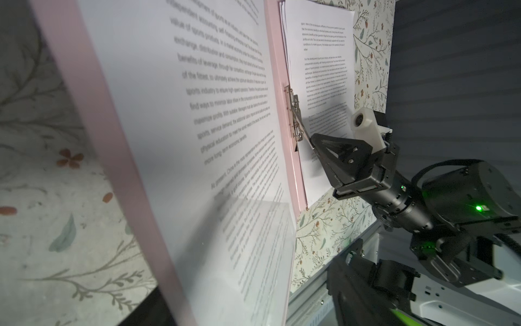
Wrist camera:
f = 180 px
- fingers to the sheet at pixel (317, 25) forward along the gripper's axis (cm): 29.5
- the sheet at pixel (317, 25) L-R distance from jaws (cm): right: 9.7
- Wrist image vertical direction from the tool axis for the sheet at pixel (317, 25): up
